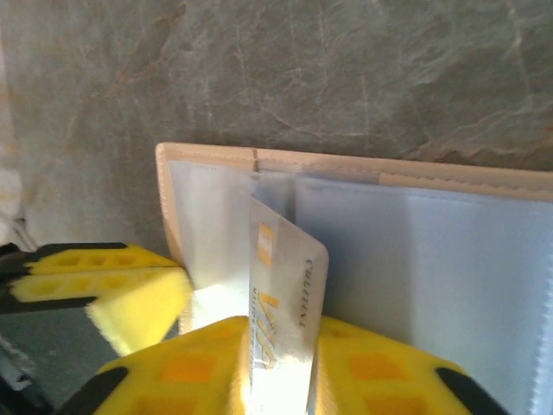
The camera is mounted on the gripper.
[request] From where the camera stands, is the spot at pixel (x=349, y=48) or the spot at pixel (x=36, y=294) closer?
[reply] The spot at pixel (x=349, y=48).
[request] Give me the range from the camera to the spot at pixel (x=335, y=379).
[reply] Approx. 6.2 centimetres.
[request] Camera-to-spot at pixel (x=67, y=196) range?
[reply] Approx. 28.7 centimetres.
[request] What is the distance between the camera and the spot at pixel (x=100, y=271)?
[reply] Approx. 13.8 centimetres.
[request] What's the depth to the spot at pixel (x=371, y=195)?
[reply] Approx. 8.1 centimetres.
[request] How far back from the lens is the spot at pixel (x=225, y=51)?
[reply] Approx. 11.8 centimetres.
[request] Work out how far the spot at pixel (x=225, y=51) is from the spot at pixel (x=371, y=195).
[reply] Approx. 7.6 centimetres.
